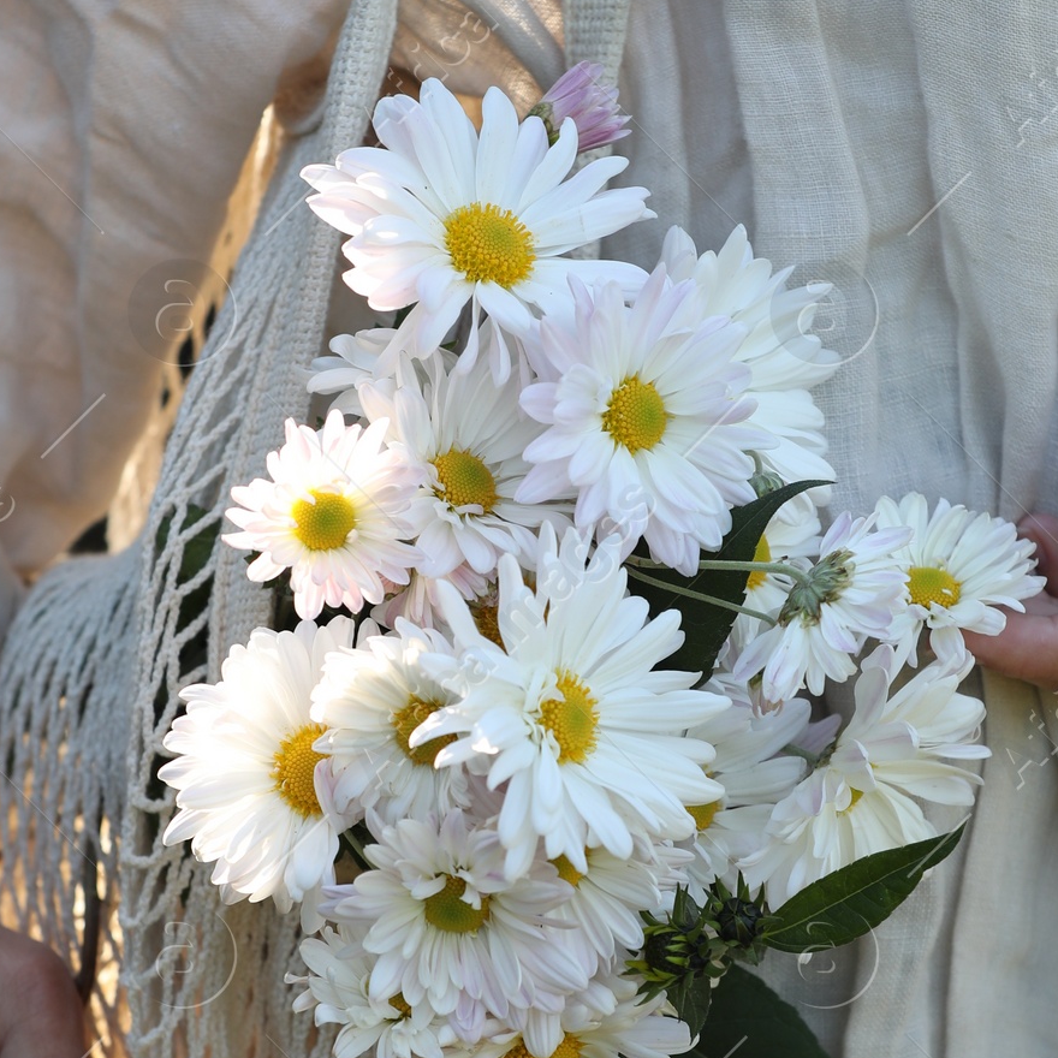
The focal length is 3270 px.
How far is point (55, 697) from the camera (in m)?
0.752
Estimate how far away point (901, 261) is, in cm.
73.2
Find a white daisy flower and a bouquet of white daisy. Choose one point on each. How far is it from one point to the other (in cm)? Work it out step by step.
White daisy flower: pixel (575, 709), depth ≈ 64.0 cm
Bouquet of white daisy: pixel (581, 713), depth ≈ 64.1 cm
Offset across the image ≈ 0.1 cm
Depth offset = 64.1 - 64.0 = 0.1 cm
Distance = √(offset across the image² + depth offset²) = √(0.1² + 0.1²) = 0.1 cm
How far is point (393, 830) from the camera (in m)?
0.647
